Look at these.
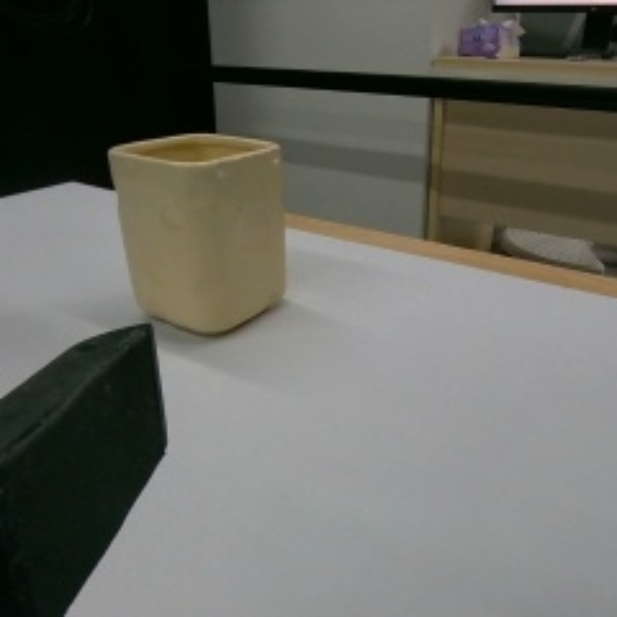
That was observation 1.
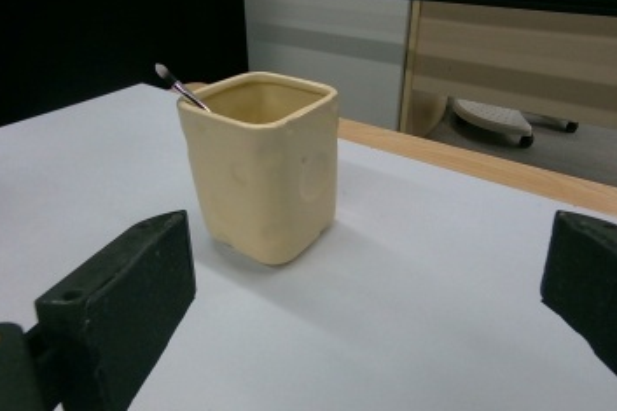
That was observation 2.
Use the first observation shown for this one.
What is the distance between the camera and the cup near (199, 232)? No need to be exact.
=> 31 centimeters
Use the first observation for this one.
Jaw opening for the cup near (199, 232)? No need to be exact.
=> 10 centimeters
